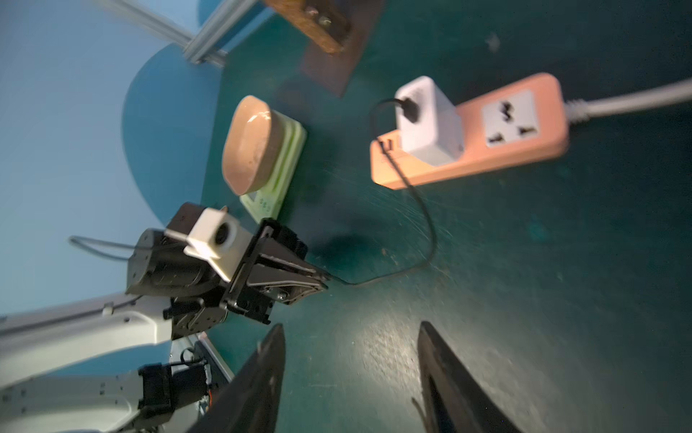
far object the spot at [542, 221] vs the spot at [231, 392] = spot at [542, 221]
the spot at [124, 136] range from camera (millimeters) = 641
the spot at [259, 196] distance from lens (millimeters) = 441
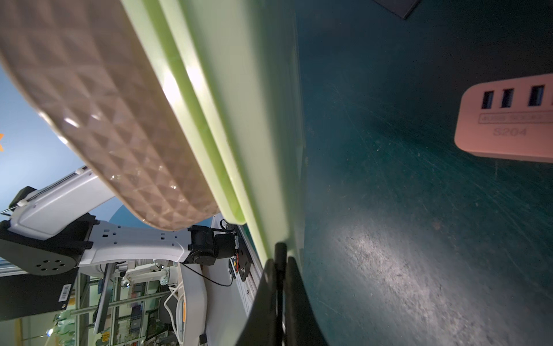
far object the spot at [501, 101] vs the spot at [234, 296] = spot at [234, 296]
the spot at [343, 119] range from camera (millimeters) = 291
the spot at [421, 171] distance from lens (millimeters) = 199
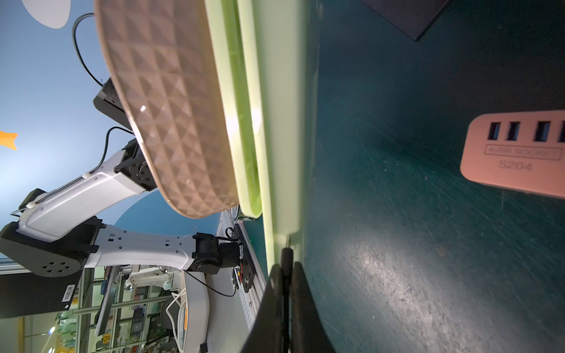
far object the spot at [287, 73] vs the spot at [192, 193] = spot at [192, 193]
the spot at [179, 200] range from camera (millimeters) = 99
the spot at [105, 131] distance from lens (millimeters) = 612
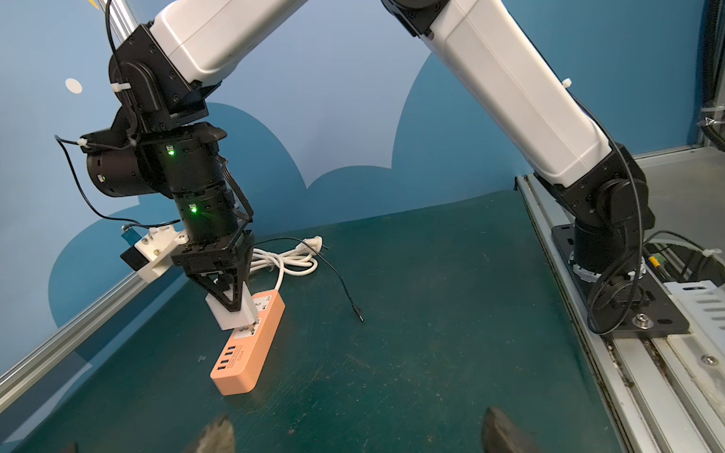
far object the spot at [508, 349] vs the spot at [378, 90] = spot at [378, 90]
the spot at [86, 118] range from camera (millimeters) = 558
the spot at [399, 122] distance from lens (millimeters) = 616
